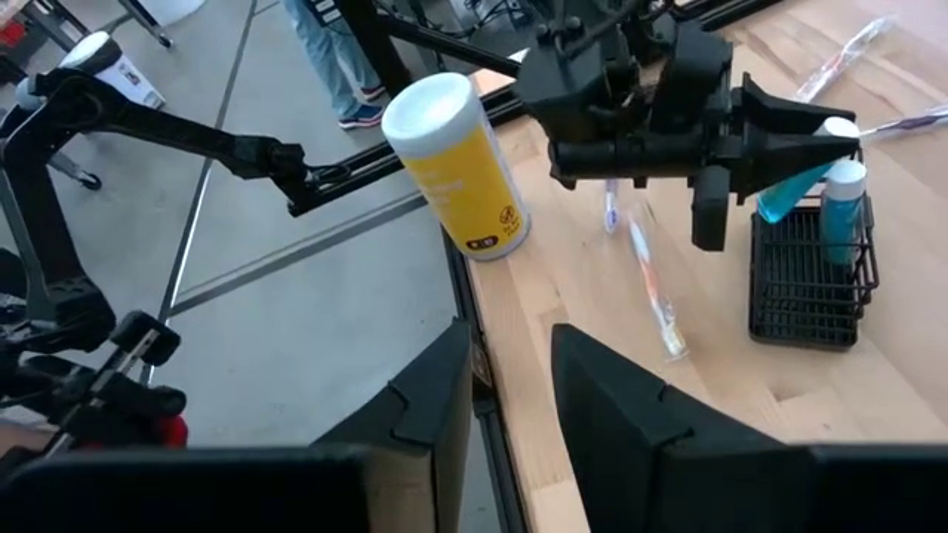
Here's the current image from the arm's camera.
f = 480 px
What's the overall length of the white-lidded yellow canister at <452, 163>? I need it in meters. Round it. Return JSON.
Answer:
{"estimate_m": 0.23}
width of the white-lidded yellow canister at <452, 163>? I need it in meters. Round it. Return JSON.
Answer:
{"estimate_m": 0.10}
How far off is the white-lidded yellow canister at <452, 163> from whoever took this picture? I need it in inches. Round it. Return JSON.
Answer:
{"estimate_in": 20}
